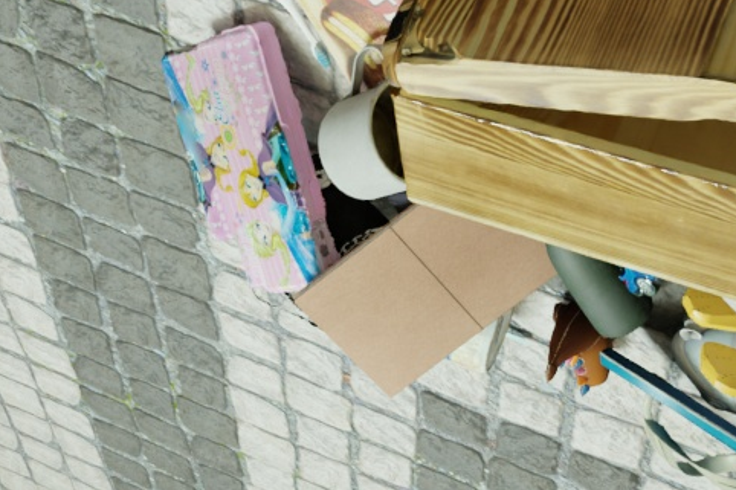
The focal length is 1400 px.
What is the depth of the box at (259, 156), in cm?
122.1
